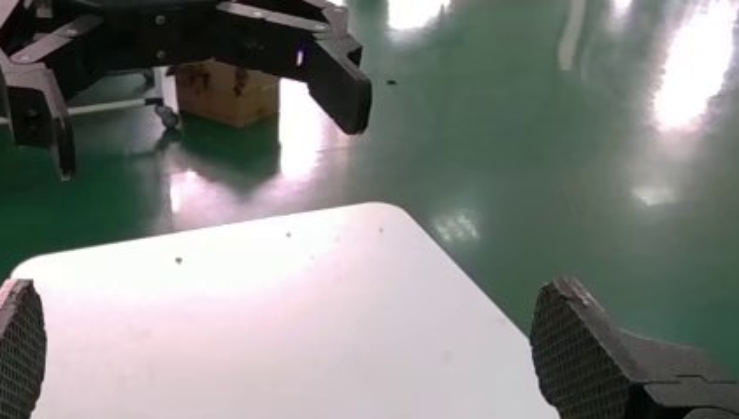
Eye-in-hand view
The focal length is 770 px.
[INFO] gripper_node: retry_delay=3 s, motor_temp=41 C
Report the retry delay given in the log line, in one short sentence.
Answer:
The retry delay is 3 s.
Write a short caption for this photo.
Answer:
Robot grippers over a white surface
Depth estimate for the spot at 439,86, please. Measure in feet.
Answer:
11.8
Taking 1.1 ft as the threshold, is the spot at 153,418 beyond it from the camera? Yes or no?
Answer:
yes
hey which is further back, the spot at 494,46 or the point at 258,360
Answer:
spot at 494,46
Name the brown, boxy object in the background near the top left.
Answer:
Cardboard box
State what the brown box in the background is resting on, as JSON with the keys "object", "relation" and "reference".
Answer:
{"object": "brown box", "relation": "on", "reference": "green floor"}
